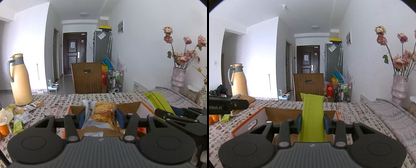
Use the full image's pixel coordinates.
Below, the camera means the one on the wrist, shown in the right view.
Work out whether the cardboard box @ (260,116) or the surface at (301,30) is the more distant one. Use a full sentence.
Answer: In this photo, of the cardboard box @ (260,116) and the surface at (301,30), the more distant one is the surface at (301,30).
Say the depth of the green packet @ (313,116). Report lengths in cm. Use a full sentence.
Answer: The green packet @ (313,116) has a depth from the camera of 12.5 cm.
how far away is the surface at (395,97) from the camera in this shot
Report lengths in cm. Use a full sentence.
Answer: Seen from the camera, the surface at (395,97) lies at a depth of 47.2 cm.
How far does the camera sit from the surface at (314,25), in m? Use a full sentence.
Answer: The distance between the lens and the surface at (314,25) is 3.028 m.
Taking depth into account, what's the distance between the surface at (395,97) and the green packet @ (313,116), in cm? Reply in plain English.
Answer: Straight-line distance, the surface at (395,97) to the green packet @ (313,116): 65.6 cm.
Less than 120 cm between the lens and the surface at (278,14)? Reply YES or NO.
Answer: NO.
